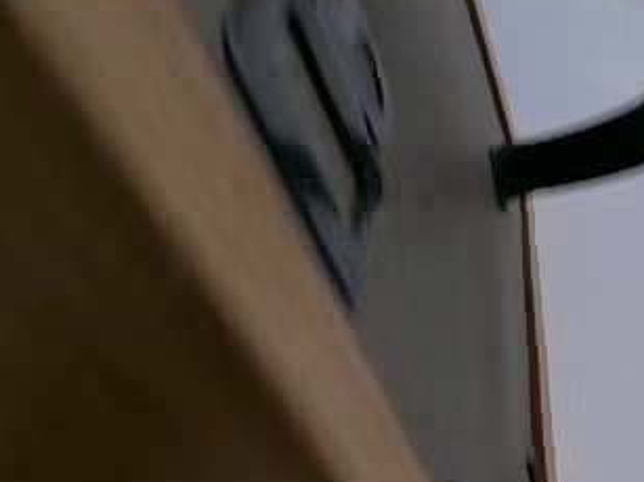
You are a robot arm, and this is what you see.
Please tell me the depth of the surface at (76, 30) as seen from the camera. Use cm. 3.9 cm
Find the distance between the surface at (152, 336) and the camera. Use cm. 4.5 cm
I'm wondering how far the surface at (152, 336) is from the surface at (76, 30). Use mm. 16 mm
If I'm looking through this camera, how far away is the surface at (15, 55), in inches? 1.4 in
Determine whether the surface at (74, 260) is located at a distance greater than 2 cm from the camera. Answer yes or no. Yes
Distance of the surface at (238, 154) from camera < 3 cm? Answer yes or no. No
